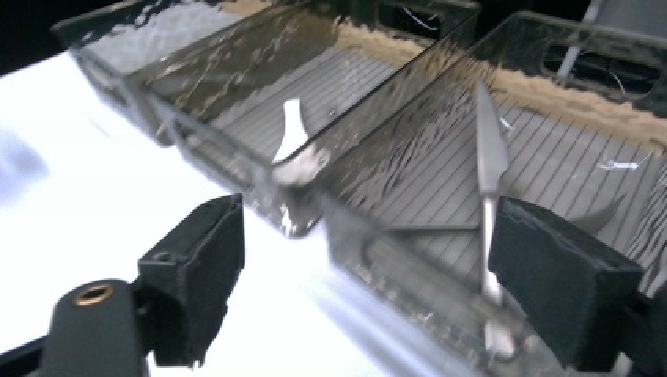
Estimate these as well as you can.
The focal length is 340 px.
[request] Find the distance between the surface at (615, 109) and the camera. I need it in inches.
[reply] Around 11.2 inches
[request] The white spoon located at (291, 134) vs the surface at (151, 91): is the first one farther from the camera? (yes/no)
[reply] Yes
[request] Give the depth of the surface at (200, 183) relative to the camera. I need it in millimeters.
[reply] Around 289 millimeters
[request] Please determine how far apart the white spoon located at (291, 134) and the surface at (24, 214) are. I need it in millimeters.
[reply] Around 231 millimeters
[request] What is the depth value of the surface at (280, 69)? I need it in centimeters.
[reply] Around 37.2 centimeters
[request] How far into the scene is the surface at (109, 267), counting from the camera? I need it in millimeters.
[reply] Around 241 millimeters
